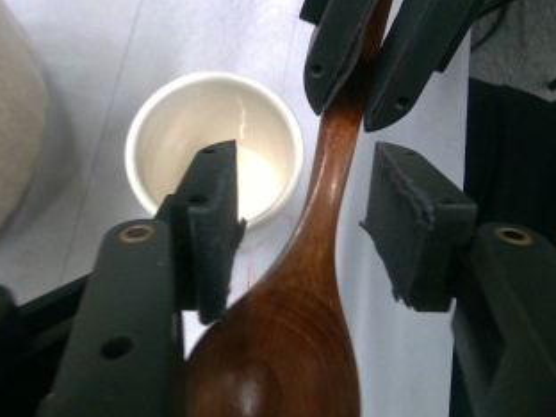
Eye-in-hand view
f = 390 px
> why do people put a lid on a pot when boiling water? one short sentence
It traps heat so the water boils faster.
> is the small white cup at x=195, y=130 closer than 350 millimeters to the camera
Yes.
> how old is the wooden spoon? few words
Can't tell from the photo
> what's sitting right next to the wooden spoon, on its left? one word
Cup
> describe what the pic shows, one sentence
Black gripper jaws are positioned around a glossy reddish-brown wooden spoon, with an empty off-white cup beside it on a white surface.
